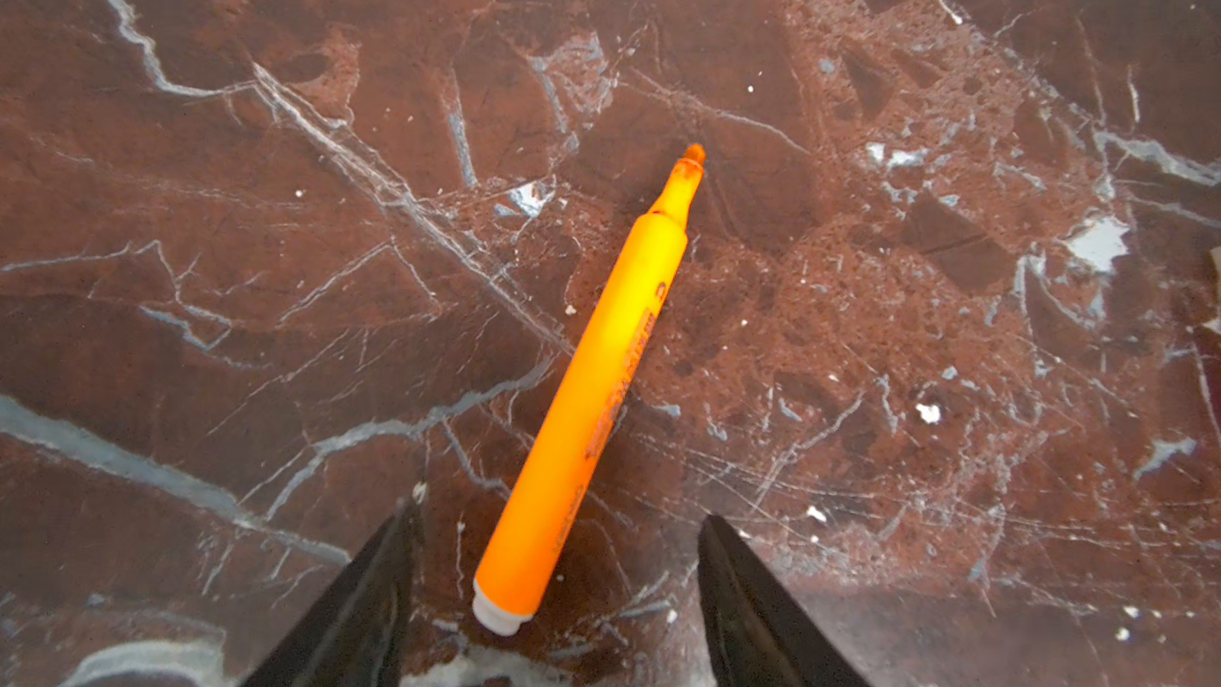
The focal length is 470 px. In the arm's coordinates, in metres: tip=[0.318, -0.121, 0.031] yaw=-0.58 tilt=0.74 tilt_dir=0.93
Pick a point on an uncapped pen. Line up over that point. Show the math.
Uncapped pen: at (585, 396)
Going straight down, the gripper lands at: (550, 535)
Gap right in the image ~ 0.008 m
Gap up in the image ~ 0.028 m
Image right, in the arm's axes = (cos(yaw), sin(yaw)) = (cos(-0.58), sin(-0.58)) = (0.836, -0.548)
Image up, in the arm's axes = (-sin(yaw), cos(yaw)) = (0.548, 0.836)
Move = gap right * image right + gap up * image up = 0.008 * (0.836, -0.548) + 0.028 * (0.548, 0.836) = (0.022, 0.019) m
Target = tip + move = (0.318, -0.121) + (0.022, 0.019) = (0.340, -0.102) m
Length of the move = sqrt(0.022**2 + 0.019**2) = 0.029 m
Lined up before the move (within 0.02 m)? 0.029 >= 0.02, so no
